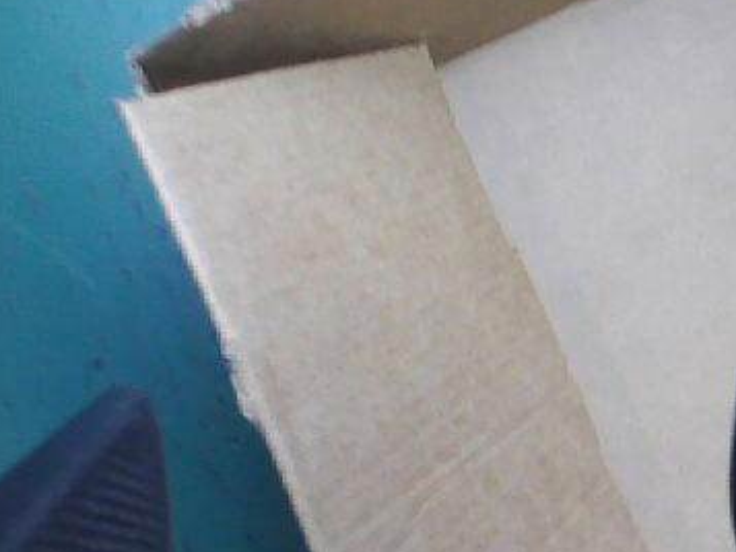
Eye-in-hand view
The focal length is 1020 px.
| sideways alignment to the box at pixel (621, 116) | 5.7 cm right |
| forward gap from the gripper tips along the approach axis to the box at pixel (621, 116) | 19.7 cm |
